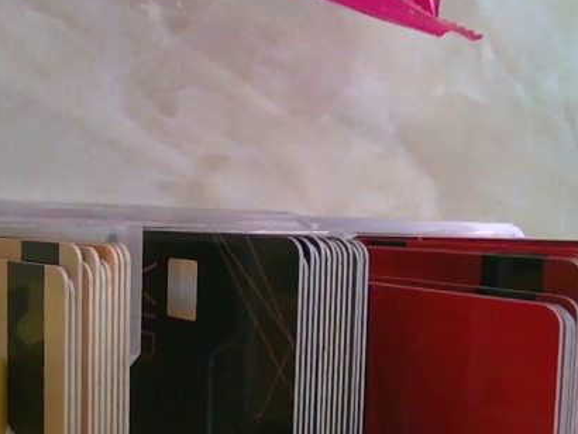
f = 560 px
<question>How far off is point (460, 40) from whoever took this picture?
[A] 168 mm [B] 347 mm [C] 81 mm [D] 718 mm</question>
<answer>A</answer>
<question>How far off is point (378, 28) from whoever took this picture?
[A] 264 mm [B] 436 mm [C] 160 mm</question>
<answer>C</answer>
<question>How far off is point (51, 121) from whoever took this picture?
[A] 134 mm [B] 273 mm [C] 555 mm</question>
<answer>A</answer>
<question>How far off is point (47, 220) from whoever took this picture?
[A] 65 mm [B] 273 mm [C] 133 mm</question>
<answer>C</answer>
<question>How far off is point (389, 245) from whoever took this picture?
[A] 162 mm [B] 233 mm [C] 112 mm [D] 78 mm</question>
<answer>C</answer>
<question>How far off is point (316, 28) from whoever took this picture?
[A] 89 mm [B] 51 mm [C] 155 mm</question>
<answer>C</answer>
